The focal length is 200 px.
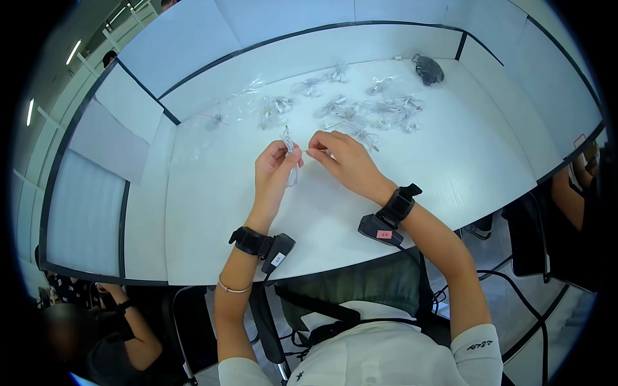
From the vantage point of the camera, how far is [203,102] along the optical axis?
0.481 m

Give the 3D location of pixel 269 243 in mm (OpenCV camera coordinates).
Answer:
(-66, 79, 292)

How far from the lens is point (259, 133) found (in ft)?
1.376

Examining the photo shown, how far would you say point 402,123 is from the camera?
1.199ft

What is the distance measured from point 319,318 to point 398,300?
0.176 metres

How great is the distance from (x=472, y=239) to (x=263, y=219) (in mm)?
979

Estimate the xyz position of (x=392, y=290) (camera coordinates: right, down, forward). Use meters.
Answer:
(0.175, 0.215, 0.369)

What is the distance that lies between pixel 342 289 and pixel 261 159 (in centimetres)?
31.3

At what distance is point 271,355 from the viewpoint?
0.320m

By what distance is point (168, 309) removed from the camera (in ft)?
1.318

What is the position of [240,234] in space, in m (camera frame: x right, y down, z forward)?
(-0.103, 0.062, 0.268)

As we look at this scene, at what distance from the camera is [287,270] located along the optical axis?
0.317 meters

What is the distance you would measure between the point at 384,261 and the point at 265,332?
1.015ft

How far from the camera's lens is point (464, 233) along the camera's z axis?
2.428ft

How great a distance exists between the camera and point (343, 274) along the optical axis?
410 millimetres

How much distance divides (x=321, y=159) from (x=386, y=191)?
108 mm

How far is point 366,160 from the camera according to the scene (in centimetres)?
28.4
